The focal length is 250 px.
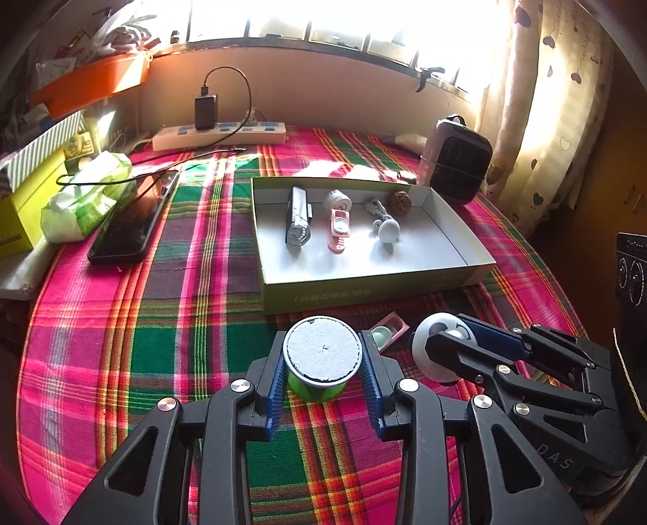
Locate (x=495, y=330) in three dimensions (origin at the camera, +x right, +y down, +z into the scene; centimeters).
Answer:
(10.7, 3.5, 12.5)

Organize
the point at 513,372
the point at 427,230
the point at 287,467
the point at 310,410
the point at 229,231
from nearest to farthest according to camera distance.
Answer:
1. the point at 513,372
2. the point at 287,467
3. the point at 310,410
4. the point at 229,231
5. the point at 427,230

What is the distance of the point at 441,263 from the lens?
25.7cm

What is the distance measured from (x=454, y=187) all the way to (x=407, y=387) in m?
0.369

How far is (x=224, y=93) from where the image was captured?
16.53 inches

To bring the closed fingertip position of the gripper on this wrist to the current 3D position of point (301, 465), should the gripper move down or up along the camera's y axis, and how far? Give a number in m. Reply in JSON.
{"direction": "down", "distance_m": 0.077}

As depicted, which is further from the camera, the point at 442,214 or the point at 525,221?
the point at 525,221

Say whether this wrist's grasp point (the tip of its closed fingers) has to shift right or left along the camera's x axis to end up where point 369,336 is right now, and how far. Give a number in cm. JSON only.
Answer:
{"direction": "right", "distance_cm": 2.2}

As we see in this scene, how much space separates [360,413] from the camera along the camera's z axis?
5.63 inches

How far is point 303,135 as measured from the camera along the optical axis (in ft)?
1.511

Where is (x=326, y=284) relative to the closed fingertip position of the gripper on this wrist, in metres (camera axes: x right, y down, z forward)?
(0.003, -0.028, 0.035)

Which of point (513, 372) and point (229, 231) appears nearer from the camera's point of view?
point (513, 372)

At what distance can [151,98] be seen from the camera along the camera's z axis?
0.359 meters

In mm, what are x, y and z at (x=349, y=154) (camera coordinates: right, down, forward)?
(50, -225, 426)

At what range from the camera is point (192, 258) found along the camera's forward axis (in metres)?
0.199

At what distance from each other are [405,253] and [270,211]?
0.151 meters

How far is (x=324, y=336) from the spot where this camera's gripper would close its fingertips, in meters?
0.026

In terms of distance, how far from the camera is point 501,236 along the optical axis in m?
0.350

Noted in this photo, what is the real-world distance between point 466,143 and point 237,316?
376mm

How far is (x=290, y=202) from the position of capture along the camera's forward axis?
23.7cm

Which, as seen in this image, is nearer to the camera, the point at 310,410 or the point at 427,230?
the point at 310,410

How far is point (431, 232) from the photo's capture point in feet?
0.961

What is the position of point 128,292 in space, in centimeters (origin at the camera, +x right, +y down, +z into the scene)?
(-16.4, 1.5, 16.2)

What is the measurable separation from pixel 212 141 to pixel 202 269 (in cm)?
30.0

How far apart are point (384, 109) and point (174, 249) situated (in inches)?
23.10

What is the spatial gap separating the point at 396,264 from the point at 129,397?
0.256 meters

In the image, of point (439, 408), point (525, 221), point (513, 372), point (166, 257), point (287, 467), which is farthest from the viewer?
point (525, 221)
